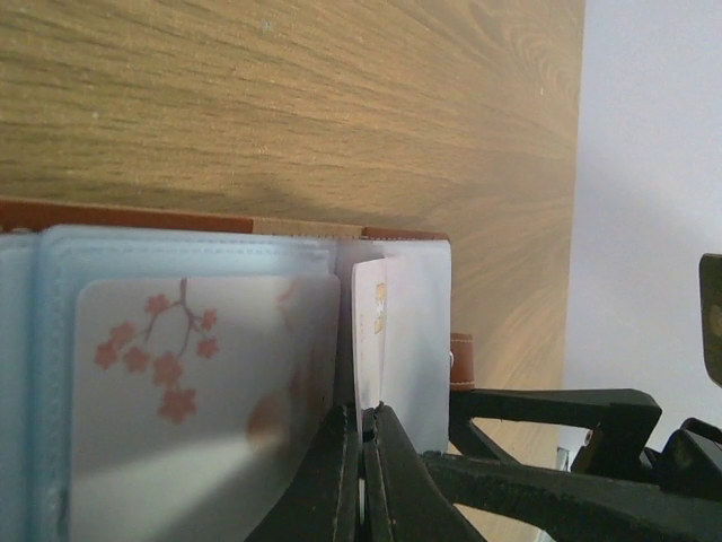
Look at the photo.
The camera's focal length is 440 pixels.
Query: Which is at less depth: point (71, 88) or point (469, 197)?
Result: point (71, 88)
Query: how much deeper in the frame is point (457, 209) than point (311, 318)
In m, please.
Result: 0.091 metres
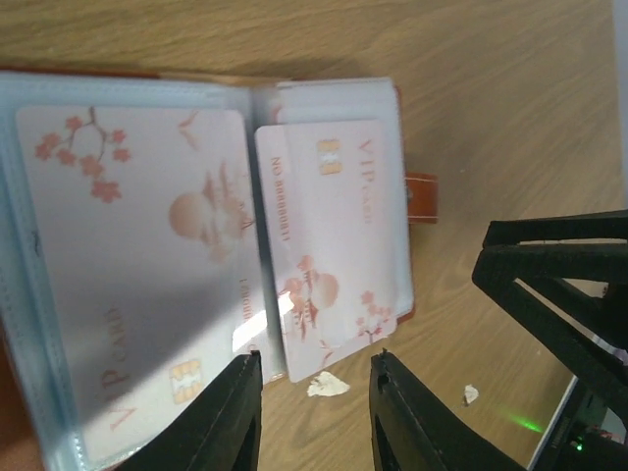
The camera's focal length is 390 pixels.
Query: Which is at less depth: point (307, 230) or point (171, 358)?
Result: point (171, 358)
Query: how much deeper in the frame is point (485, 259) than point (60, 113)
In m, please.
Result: 0.063 metres
